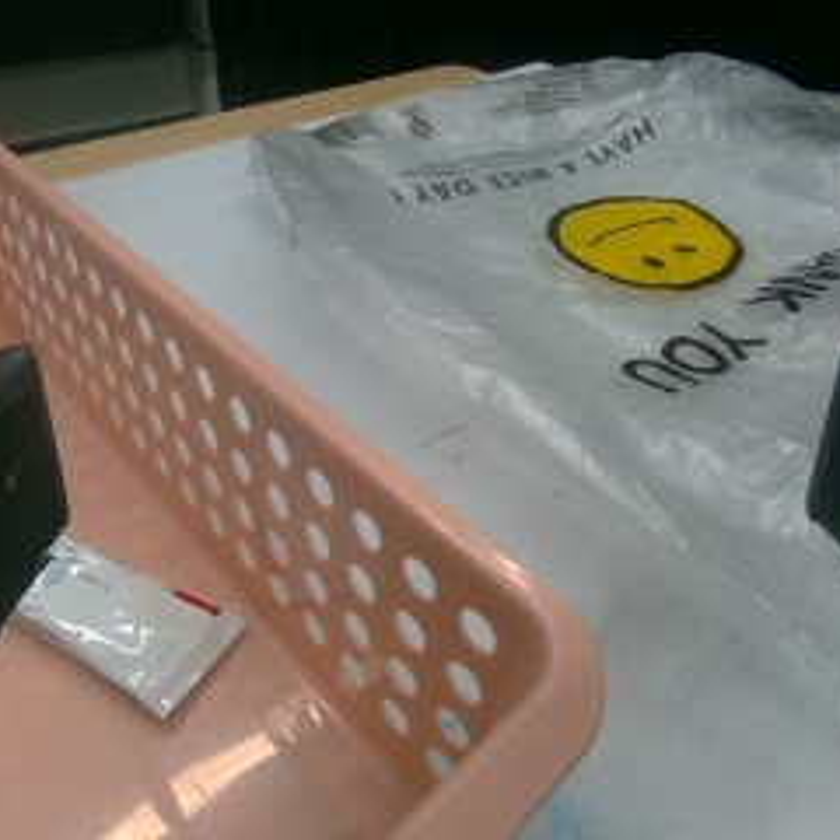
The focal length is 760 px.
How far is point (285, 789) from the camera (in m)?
0.17
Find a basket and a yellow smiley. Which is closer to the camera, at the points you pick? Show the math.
Basket: pixel (390, 719), depth ~ 17.2 cm
Yellow smiley: pixel (642, 239), depth ~ 39.6 cm
Depths: 17.2 < 39.6
Closer: basket
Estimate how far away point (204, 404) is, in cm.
18.7
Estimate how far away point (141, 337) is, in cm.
20.3
